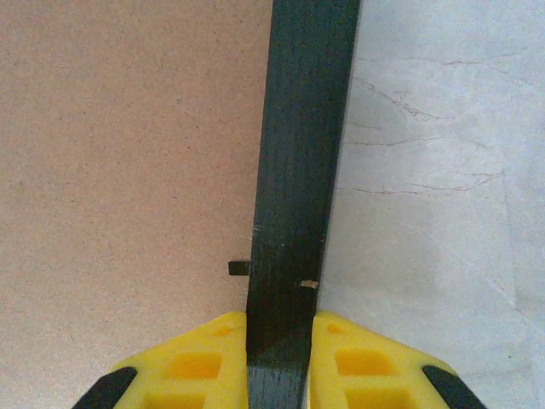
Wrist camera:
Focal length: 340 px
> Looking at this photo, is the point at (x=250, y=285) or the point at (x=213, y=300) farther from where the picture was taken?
The point at (x=213, y=300)
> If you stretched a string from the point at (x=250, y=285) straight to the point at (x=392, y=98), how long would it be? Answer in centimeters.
6.4 centimetres
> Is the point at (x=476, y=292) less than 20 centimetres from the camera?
Yes
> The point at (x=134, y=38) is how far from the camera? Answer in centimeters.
10.5 centimetres
